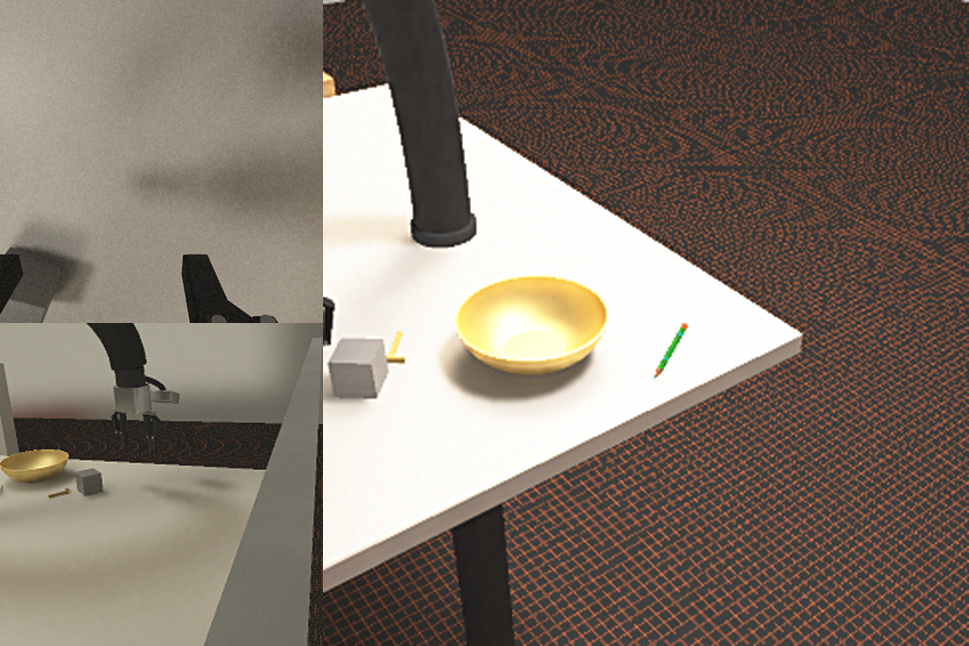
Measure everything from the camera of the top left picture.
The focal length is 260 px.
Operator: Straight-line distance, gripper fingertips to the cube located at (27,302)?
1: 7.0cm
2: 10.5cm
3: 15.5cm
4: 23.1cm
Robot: 2
